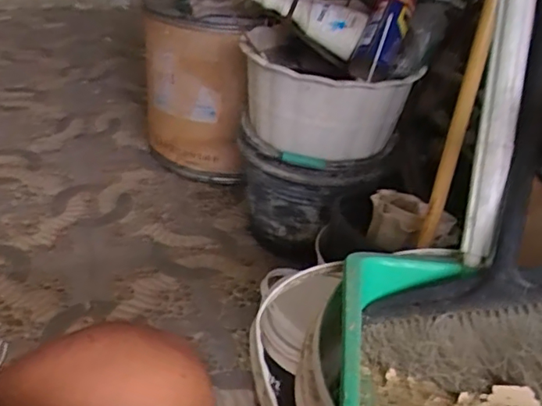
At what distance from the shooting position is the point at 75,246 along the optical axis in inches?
43.69

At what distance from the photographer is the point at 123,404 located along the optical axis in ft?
0.937

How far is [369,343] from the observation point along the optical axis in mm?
513

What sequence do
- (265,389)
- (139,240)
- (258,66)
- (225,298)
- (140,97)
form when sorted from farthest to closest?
(140,97) > (139,240) > (225,298) > (258,66) > (265,389)

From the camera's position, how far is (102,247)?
110.8 centimetres

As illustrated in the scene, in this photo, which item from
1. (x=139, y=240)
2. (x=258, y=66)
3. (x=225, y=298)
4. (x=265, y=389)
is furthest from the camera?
(x=139, y=240)

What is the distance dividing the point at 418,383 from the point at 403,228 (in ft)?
1.298

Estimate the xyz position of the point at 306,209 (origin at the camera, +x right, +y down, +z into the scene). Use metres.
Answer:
(0.065, 0.012, 1.014)

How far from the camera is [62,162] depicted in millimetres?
1381

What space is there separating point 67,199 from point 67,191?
0.037 m

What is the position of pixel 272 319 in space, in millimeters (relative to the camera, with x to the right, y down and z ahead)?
(1, 142, 679)

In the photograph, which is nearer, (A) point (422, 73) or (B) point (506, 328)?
(B) point (506, 328)

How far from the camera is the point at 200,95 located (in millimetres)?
1211

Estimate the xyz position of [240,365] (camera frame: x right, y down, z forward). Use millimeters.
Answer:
(-49, 268, 918)

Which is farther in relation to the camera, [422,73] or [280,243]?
[280,243]

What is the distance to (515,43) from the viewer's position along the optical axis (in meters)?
0.490

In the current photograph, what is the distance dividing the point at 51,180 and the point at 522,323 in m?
1.109

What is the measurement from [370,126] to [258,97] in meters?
0.199

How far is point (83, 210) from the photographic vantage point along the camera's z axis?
3.962 feet

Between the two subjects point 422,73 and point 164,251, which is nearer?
point 422,73

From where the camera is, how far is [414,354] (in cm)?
49.0

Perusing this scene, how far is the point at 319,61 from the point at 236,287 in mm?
439

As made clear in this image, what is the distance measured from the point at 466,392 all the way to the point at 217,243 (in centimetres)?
76.3
